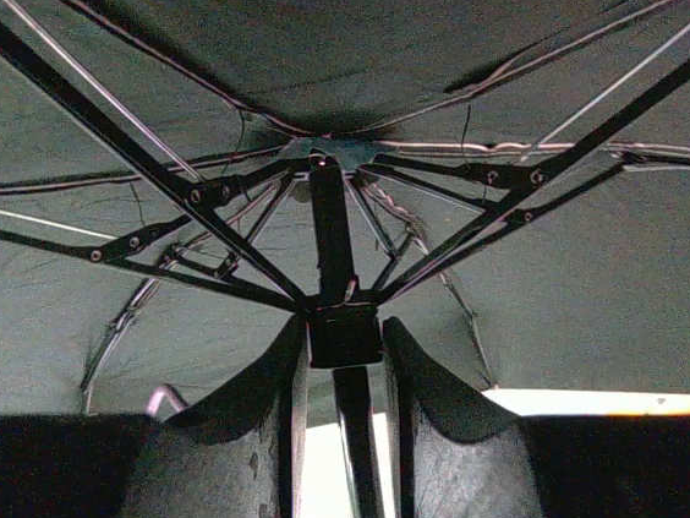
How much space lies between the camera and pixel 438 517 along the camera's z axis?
6.3 centimetres

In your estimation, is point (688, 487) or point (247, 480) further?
point (247, 480)

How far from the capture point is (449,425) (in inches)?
2.72

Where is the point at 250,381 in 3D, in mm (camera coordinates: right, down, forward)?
(-19, 24, 95)

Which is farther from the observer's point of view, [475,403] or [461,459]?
[475,403]

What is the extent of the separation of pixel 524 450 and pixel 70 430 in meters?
0.034

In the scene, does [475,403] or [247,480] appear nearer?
[247,480]

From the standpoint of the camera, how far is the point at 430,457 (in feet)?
0.201

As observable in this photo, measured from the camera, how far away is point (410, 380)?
9.3 centimetres

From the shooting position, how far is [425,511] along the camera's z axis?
6.8 centimetres

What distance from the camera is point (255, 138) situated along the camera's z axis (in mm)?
143

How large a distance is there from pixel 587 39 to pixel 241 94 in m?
0.089

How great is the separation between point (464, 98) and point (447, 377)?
8.0cm

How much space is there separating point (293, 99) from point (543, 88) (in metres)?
0.070

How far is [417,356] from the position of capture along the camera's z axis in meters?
0.108

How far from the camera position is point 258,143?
0.476 ft

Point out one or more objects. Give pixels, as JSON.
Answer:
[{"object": "black runner block", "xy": [344, 334]}]

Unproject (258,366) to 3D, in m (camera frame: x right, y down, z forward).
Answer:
(-0.019, 0.023, 0.103)
